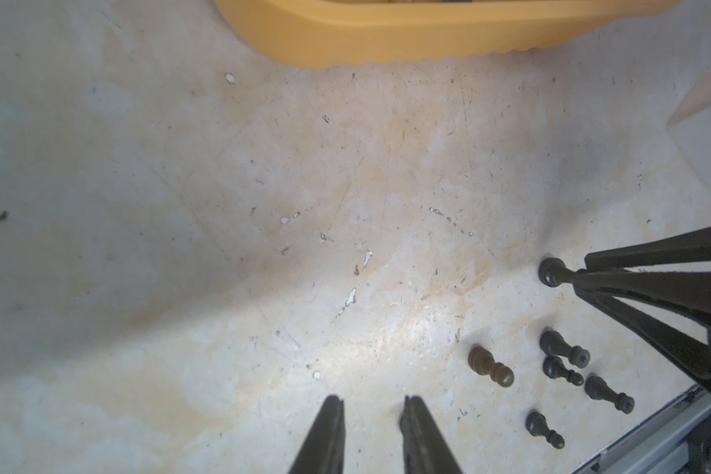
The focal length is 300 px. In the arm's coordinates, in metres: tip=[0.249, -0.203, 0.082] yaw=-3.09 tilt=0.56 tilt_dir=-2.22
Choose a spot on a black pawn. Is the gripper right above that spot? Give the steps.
Black pawn: pixel (537, 427)
Spot straight below the gripper: (313, 325)
Gap right in the picture ≈ 0.158 m
Gap up in the picture ≈ -0.086 m
Picture right, in the arm's axes = (cos(yaw), sin(yaw)) = (cos(-3.09), sin(-3.09)) = (-0.999, -0.052)
Picture up, in the arm's axes = (-sin(yaw), cos(yaw)) = (0.052, -0.999)
Move = gap right × picture right + gap up × picture up = 0.158 × (-0.999, -0.052) + (-0.086) × (0.052, -0.999) = (-0.162, 0.078) m
New position = tip + move = (0.249, -0.203) + (-0.162, 0.078) = (0.087, -0.125) m
Distance to move = √((-0.162)² + 0.078²) = 0.180 m
Lined up (within 0.02 m)? 0.180 ≥ 0.02, so no
